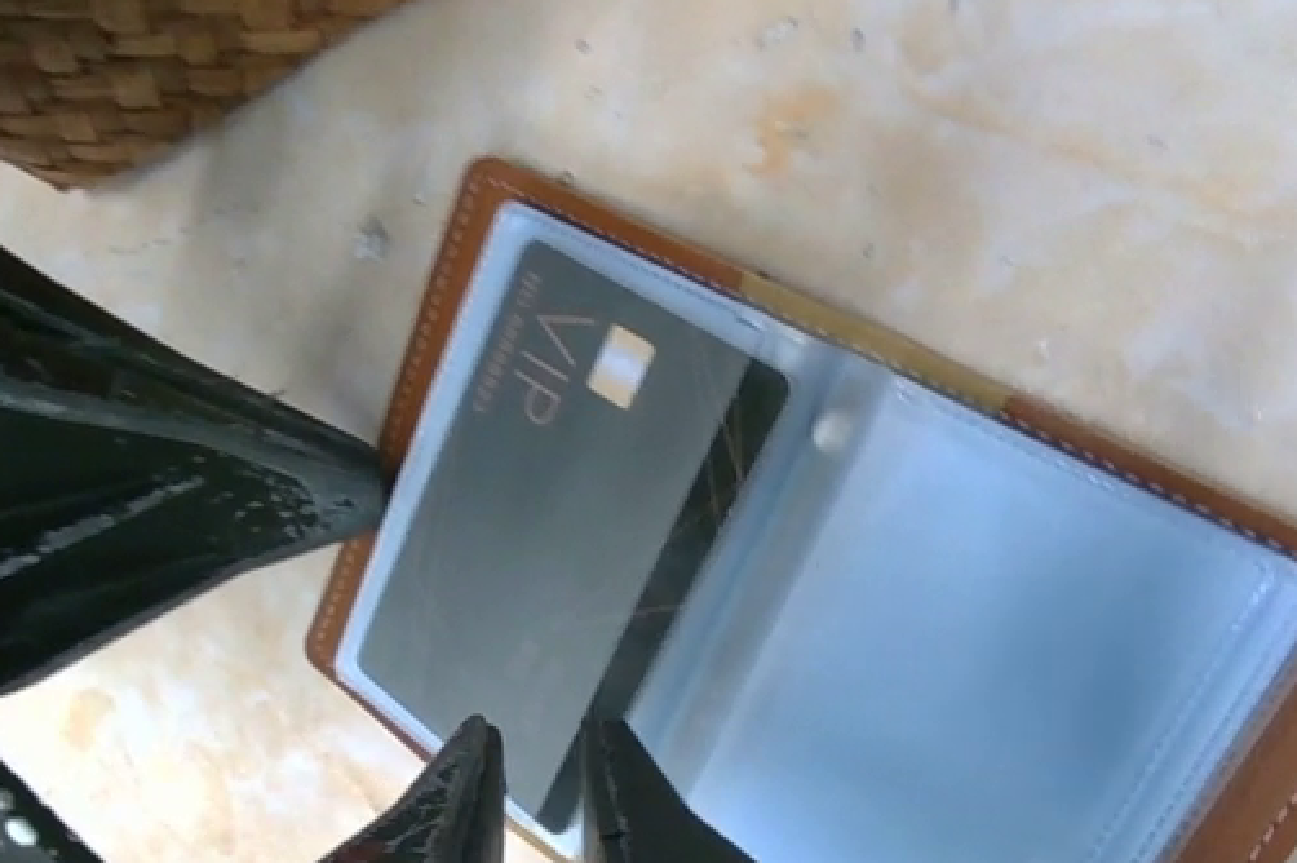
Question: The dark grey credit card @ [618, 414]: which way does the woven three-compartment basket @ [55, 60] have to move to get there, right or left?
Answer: Right

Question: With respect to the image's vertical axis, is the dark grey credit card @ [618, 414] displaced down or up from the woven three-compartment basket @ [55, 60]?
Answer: Down

